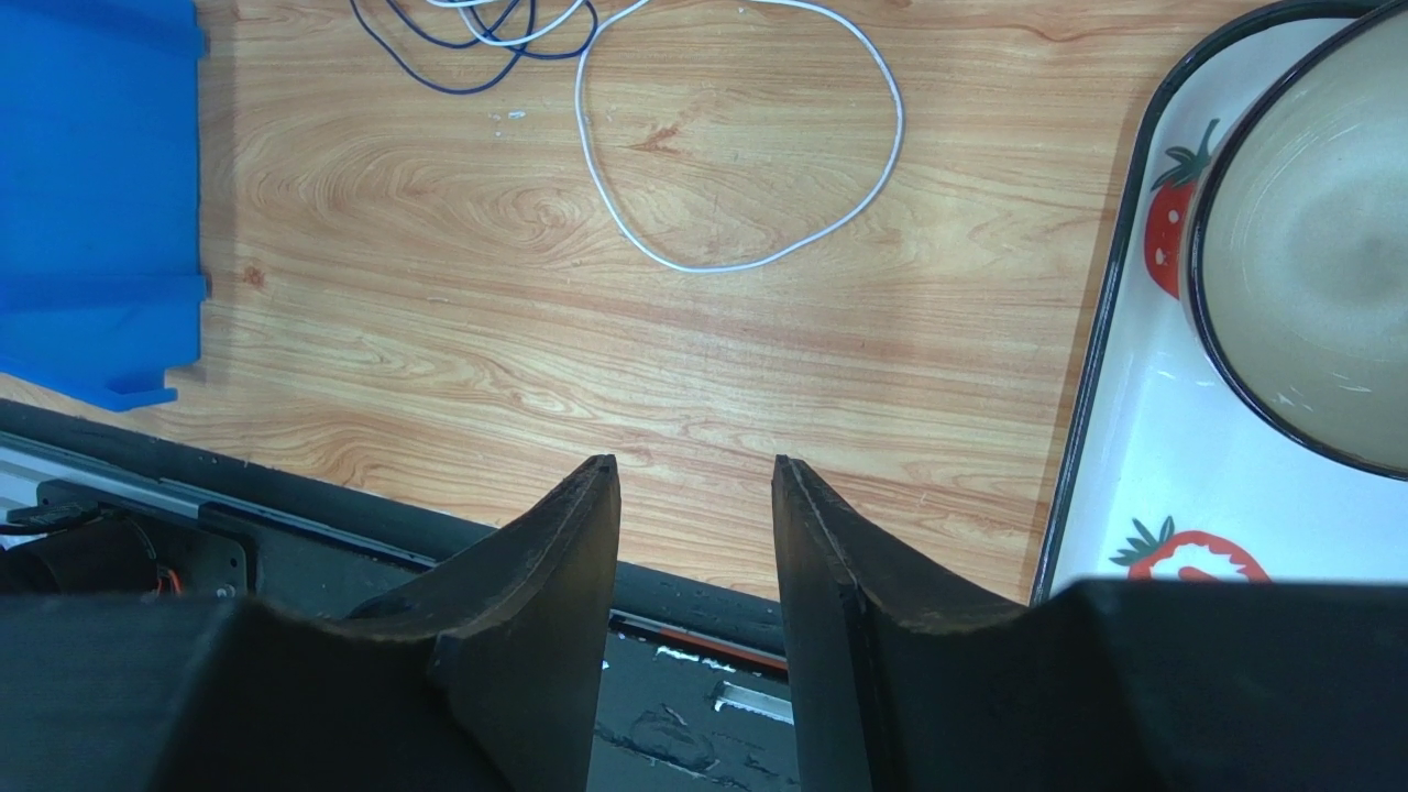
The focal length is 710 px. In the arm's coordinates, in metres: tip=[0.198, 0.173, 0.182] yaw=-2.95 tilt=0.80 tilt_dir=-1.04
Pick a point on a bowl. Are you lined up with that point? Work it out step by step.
Bowl: at (1323, 248)
Going straight down, the gripper lands at: (825, 381)
Error right in the picture ≈ 0.165 m
Error up in the picture ≈ 0.053 m
Picture right, in the arm's axes = (cos(yaw), sin(yaw)) = (cos(-2.95), sin(-2.95)) = (-0.982, -0.190)
Picture up, in the arm's axes = (-sin(yaw), cos(yaw)) = (0.190, -0.982)
Move = error right * picture right + error up * picture up = 0.165 * (-0.982, -0.190) + 0.053 * (0.190, -0.982) = (-0.152, -0.083) m
Target = tip + move = (0.198, 0.173) + (-0.152, -0.083) = (0.046, 0.090) m
Distance to move = sqrt((-0.152)^2 + (-0.083)^2) = 0.173 m
Lined up (within 0.02 m)? 0.173 >= 0.02, so no
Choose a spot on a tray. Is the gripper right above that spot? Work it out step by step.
Tray: at (1124, 495)
Going straight down, the gripper lands at: (825, 381)
Error right in the picture ≈ 0.118 m
Error up in the picture ≈ -0.039 m
Picture right, in the arm's axes = (cos(yaw), sin(yaw)) = (cos(-2.95), sin(-2.95)) = (-0.982, -0.190)
Picture up, in the arm's axes = (-sin(yaw), cos(yaw)) = (0.190, -0.982)
Move = error right * picture right + error up * picture up = 0.118 * (-0.982, -0.190) + (-0.039) * (0.190, -0.982) = (-0.123, 0.016) m
Target = tip + move = (0.198, 0.173) + (-0.123, 0.016) = (0.075, 0.189) m
Distance to move = sqrt((-0.123)^2 + 0.016^2) = 0.124 m
Lined up (within 0.02 m)? 0.124 >= 0.02, so no
